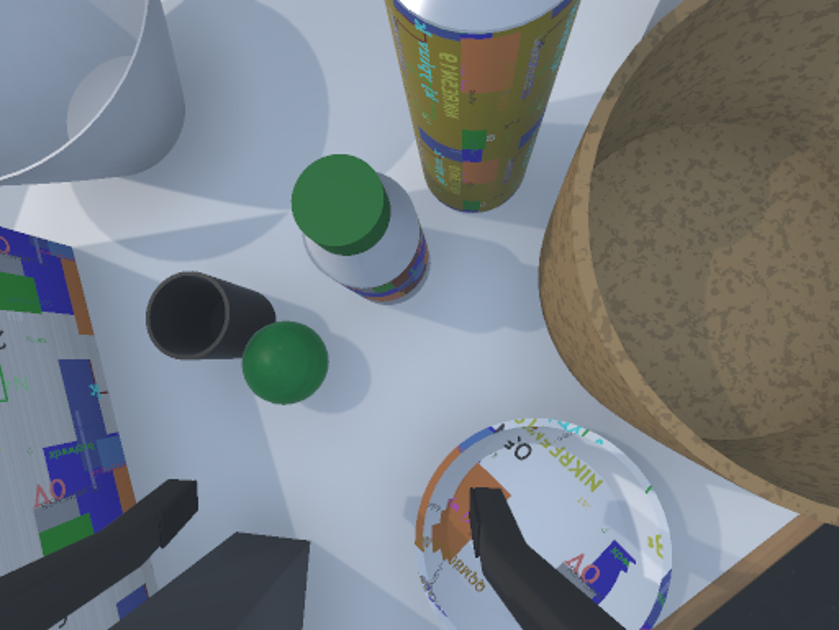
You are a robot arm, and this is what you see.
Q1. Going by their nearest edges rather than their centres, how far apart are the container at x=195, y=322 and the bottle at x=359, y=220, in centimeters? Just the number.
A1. 4.3

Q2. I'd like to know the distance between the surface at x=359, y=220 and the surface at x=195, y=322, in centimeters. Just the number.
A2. 13.1

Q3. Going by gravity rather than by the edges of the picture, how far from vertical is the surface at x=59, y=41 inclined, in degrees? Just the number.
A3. 27

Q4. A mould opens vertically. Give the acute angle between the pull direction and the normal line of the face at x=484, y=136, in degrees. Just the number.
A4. 90

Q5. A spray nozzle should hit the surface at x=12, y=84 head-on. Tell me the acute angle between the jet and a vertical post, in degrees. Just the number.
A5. 63

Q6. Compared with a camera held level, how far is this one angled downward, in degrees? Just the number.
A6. 82

